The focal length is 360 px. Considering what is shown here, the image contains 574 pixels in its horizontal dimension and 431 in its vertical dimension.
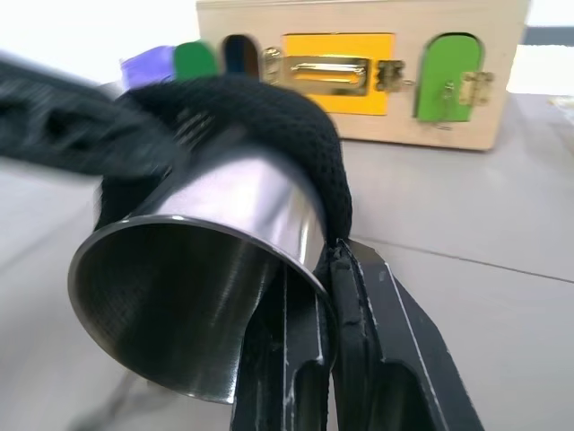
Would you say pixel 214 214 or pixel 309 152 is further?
pixel 309 152

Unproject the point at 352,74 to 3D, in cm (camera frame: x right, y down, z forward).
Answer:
(6.4, -13.1, 32.7)

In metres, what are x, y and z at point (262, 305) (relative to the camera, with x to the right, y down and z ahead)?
(-0.004, 0.017, 0.067)

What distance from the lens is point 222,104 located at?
9.3 centimetres

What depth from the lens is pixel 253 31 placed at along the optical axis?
335mm

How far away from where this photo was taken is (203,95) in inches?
3.66

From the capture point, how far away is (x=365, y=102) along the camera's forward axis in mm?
336

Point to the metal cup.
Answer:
(197, 260)

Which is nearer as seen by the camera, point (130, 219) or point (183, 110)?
point (130, 219)

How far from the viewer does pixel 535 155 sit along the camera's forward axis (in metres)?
0.294

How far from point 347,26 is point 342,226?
27.2 centimetres

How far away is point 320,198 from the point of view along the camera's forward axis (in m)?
0.094

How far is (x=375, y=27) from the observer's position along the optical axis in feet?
0.984

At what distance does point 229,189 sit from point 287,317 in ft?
0.092

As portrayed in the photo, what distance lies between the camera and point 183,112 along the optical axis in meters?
0.094

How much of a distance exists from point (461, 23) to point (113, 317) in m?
0.321

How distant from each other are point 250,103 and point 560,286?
178 millimetres

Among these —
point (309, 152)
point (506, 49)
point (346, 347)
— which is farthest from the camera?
point (506, 49)
